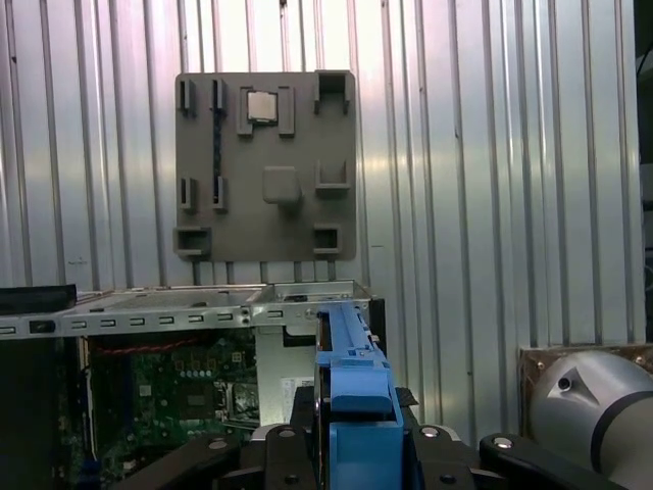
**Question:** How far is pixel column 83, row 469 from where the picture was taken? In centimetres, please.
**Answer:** about 45.6 centimetres

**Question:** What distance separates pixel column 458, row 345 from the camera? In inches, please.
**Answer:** about 19.0 inches

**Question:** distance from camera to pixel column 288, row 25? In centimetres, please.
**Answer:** about 47.3 centimetres

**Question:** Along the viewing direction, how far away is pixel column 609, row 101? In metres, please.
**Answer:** about 0.479 metres

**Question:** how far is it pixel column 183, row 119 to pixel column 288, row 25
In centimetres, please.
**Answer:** about 16.7 centimetres

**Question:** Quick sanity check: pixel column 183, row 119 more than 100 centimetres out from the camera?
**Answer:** no

